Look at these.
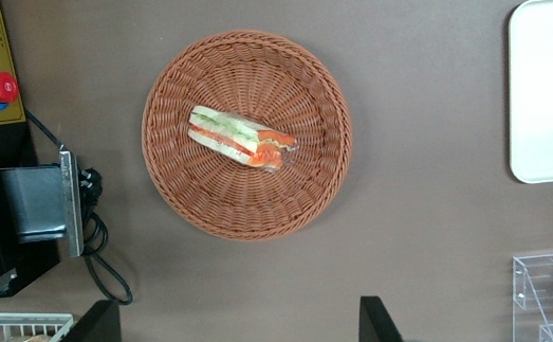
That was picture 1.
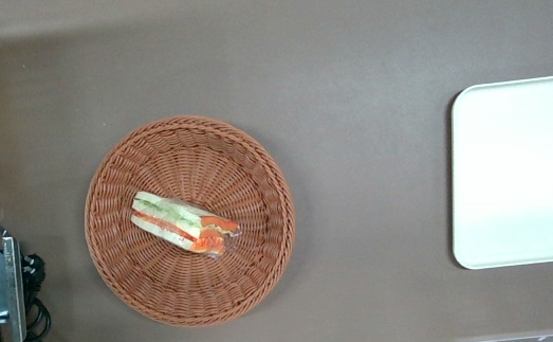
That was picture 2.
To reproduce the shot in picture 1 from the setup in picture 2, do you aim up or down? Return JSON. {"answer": "down"}
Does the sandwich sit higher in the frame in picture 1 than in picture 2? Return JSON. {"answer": "yes"}
